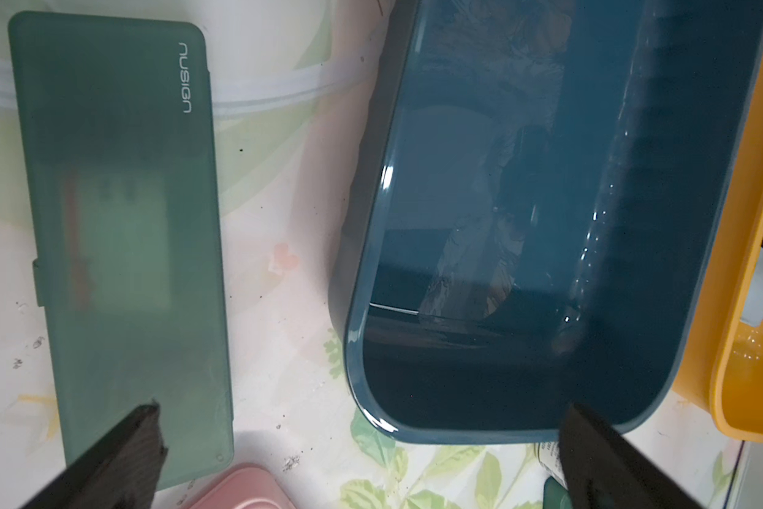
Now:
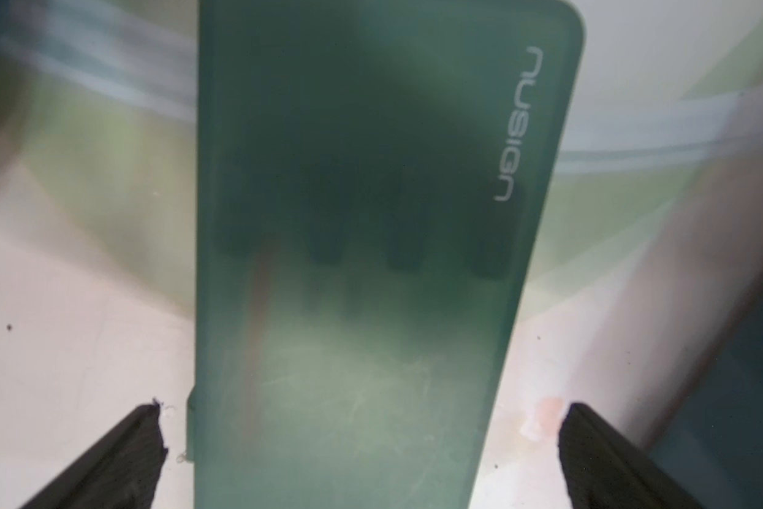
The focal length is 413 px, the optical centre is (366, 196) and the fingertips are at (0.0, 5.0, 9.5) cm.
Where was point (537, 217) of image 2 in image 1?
[211, 119]
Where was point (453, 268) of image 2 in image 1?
[176, 155]
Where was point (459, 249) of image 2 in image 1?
[177, 144]
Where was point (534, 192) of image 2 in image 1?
[204, 107]
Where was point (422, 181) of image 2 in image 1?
[146, 108]
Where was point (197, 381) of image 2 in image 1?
[39, 252]
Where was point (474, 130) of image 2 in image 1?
[164, 82]
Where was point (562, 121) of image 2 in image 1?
[208, 73]
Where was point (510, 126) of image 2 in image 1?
[181, 77]
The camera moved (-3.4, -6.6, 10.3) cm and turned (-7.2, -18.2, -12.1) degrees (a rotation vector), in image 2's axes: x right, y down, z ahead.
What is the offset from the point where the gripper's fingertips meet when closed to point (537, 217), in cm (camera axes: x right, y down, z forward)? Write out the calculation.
Same point in image 1: (211, 119)
Lens distortion: small
With the camera's turn undone = (211, 119) rotated by (7.2, 18.2, 12.1) degrees = (369, 53)
Parallax in x = 369 - 537 = -168 px
Pixels from centre = 369 - 366 = 3 px
Depth = (focal length · move right - pixels from centre · move ahead) / parallax = (413 · (-3.4) - 3 · 10.3) / (-168) = (-1404.2 - 30.9) / (-168) = -1435.1 / (-168) = 8.5 cm
Right of the camera = (x - centre x) · depth / focal length = (537 - 366) · 8.5 / 413 = 3.5 cm
Down from the camera = (y - centre y) · depth / focal length = (217 - 196) · 8.5 / 413 = 0.4 cm
Offset = (right, down, depth) - fingertips = (3.5, 0.4, 8.5) - (0.0, 5.0, 9.5) = (3.5, -4.6, -1.0) cm
Would closing now pinch that exact spot? no
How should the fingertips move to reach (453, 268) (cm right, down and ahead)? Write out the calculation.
Same point in image 1: (176, 155)
Lens distortion: small
With the camera's turn undone = (176, 155) rotated by (7.2, 18.2, 12.1) degrees = (332, 84)
Parallax in y = 84 - 268 = -184 px
Pixels from centre = 84 - 196 = -112 px
Depth = (focal length · move down - pixels from centre · move ahead) / parallax = (413 · (-6.6) - (-112) · 10.3) / (-184) = (-2725.8 - (-1153.6)) / (-184) = -1572.2 / (-184) = 8.5 cm
Right of the camera = (x - centre x) · depth / focal length = (453 - 366) · 8.5 / 413 = 1.8 cm
Down from the camera = (y - centre y) · depth / focal length = (268 - 196) · 8.5 / 413 = 1.5 cm
Offset = (right, down, depth) - fingertips = (1.8, 1.5, 8.5) - (0.0, 5.0, 9.5) = (1.8, -3.5, -1.0) cm
Would closing now pinch that exact spot? no
